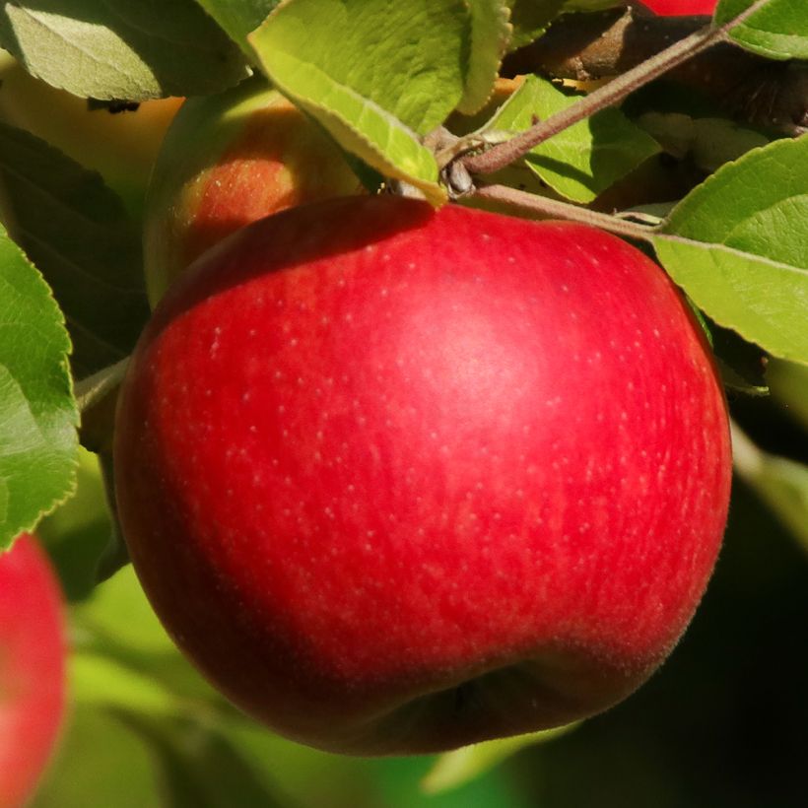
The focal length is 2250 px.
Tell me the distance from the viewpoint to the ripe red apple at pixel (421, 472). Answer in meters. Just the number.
0.266
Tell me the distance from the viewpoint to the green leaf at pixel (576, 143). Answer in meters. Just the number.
0.297
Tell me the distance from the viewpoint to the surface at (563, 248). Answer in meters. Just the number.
0.280
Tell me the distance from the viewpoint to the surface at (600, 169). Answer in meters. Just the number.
0.298
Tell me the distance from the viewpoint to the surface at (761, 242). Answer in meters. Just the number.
0.282
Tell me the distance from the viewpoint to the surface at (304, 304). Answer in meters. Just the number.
0.270
